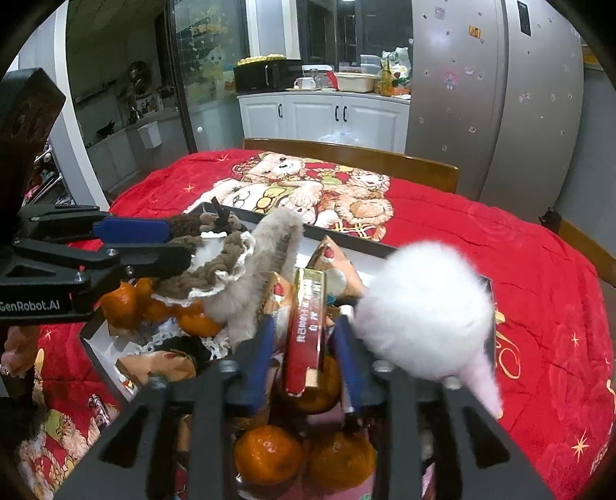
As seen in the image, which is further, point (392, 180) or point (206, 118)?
point (206, 118)

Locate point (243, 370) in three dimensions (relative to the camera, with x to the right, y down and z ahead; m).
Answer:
(-0.023, 0.041, 0.079)

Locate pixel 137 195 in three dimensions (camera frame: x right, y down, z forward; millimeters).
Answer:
(-325, -123, 362)

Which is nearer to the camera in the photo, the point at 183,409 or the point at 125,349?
the point at 183,409

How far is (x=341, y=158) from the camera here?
0.488 metres

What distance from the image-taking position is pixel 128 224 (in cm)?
12.6

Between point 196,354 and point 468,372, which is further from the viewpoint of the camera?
point 196,354

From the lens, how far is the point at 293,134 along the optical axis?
1.566 metres

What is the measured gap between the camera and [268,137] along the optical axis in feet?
5.486

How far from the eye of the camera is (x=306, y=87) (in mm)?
1344

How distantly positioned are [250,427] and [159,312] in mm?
96

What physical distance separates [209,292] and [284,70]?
1812 mm

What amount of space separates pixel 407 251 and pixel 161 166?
2998 millimetres

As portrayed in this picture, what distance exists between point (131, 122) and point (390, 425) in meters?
3.913

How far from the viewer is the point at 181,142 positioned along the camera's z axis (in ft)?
6.064

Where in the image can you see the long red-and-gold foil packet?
(305,326)

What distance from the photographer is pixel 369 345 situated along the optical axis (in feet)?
0.275

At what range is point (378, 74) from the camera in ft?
3.870
